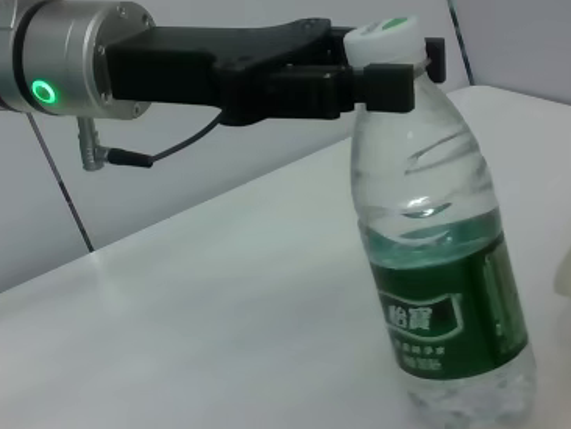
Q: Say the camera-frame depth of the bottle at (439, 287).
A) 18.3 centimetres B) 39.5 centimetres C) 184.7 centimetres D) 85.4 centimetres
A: B)
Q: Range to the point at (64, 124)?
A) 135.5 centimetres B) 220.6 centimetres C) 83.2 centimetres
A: C)
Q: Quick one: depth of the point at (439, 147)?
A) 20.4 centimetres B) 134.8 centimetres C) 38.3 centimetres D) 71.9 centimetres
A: C)
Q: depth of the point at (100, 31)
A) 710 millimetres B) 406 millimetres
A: B)
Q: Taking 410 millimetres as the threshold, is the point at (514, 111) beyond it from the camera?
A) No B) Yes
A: B)
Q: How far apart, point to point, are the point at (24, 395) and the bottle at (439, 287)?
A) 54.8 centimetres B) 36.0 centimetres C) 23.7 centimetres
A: B)
